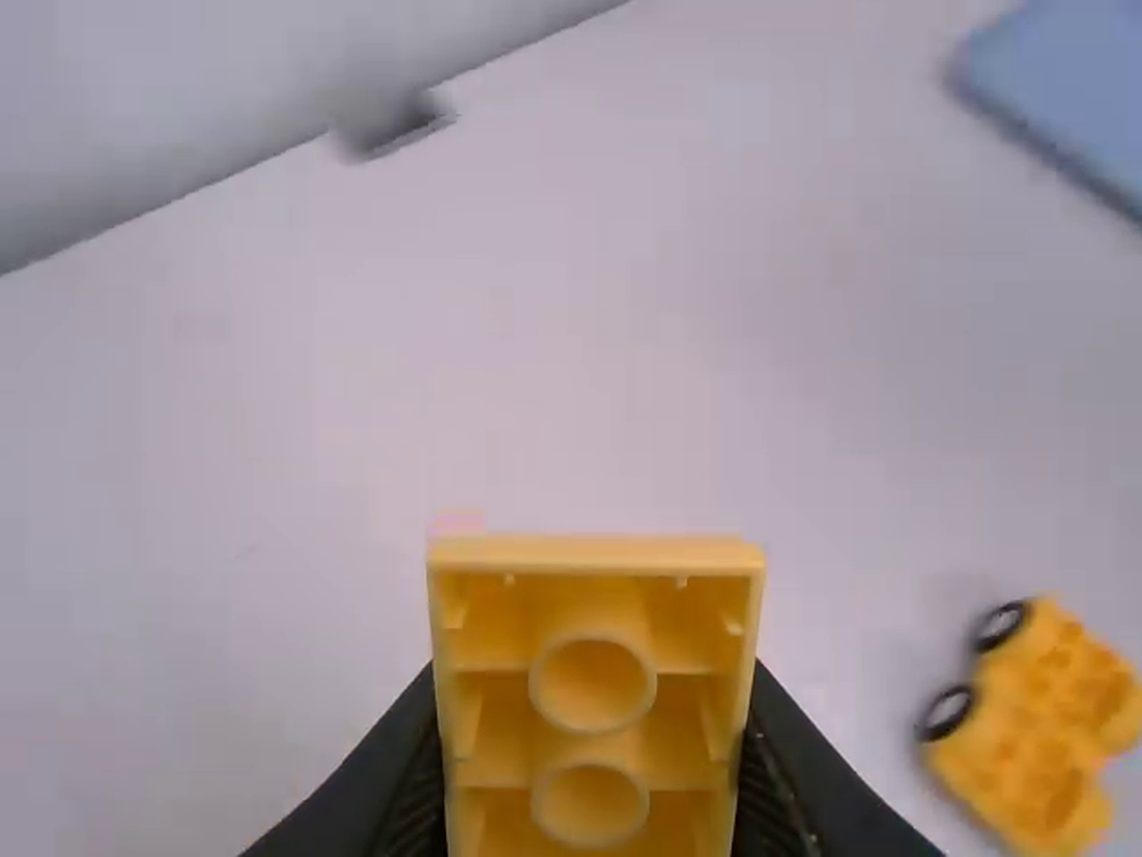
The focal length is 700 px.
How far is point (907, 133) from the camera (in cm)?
46.1
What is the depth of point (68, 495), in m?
0.272
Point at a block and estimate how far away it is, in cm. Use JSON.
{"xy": [593, 659], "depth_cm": 7.6}
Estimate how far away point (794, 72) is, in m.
0.471
